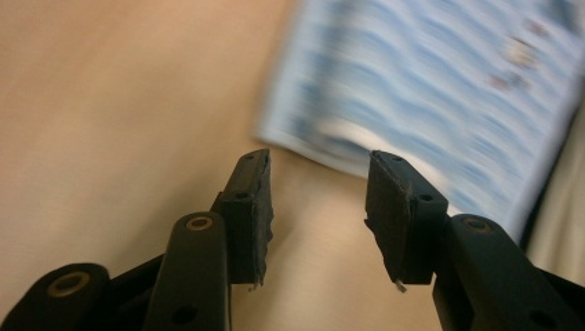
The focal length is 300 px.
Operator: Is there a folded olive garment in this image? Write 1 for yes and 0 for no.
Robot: 0
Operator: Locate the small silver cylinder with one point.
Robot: Not in the image.
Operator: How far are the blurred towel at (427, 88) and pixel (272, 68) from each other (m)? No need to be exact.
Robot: Roughly 0.10 meters.
